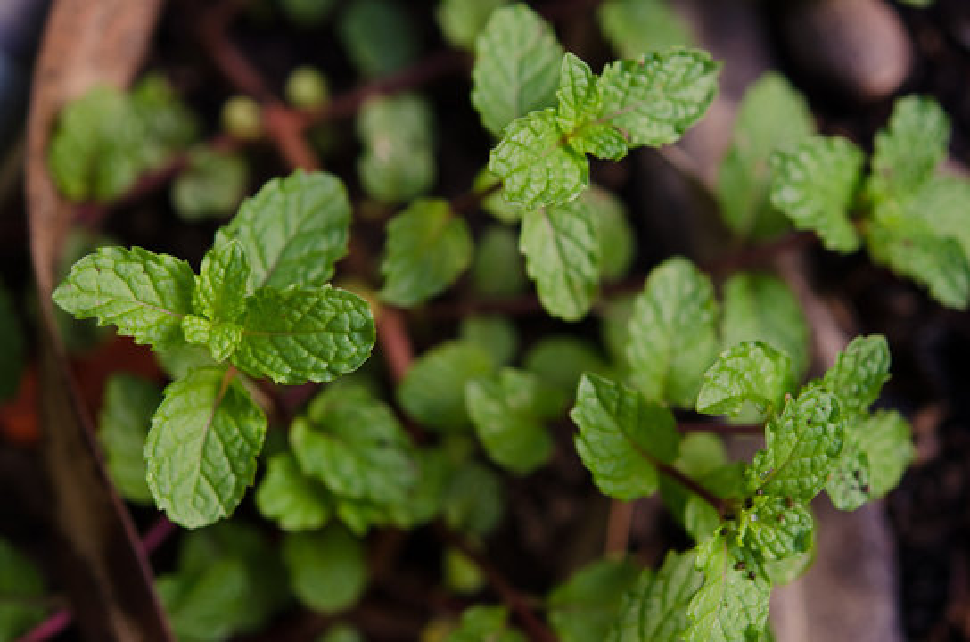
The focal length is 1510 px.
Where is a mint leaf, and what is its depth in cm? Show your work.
Position in the image: (755, 150)
Endpoints: (739, 236), (780, 74)
Size in pixels = sqrt((780 - 739)^2 + (236 - 74)^2) = 167 px
Actual size: about 3.7 cm
Depth = focal length * actual size / size in pixels = 1510 * 3.7 / 167 = 33.5 cm
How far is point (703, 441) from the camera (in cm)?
29.8
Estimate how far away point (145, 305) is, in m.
0.27
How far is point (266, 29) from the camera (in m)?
0.39
